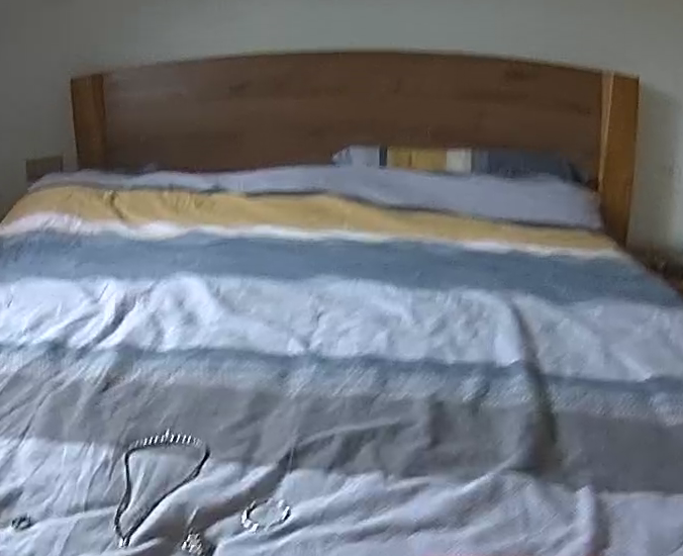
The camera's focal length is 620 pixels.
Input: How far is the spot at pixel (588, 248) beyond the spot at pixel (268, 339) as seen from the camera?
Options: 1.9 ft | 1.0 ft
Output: 1.9 ft
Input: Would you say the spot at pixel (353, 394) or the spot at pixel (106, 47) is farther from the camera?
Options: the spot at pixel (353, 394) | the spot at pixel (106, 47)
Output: the spot at pixel (106, 47)
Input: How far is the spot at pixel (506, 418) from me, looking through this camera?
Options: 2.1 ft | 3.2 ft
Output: 2.1 ft
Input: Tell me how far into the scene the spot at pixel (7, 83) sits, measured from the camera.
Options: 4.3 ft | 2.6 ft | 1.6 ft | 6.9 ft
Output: 6.9 ft
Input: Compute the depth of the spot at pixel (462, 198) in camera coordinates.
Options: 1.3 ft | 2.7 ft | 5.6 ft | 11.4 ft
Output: 5.6 ft
